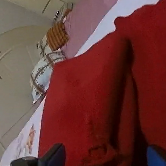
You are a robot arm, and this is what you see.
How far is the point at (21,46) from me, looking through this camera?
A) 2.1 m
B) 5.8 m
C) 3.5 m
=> A)
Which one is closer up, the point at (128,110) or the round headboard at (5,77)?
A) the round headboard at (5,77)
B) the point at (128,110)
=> B)
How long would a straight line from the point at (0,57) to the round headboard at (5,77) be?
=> 0.2 m
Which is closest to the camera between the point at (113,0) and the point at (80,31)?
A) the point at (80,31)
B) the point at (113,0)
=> B)
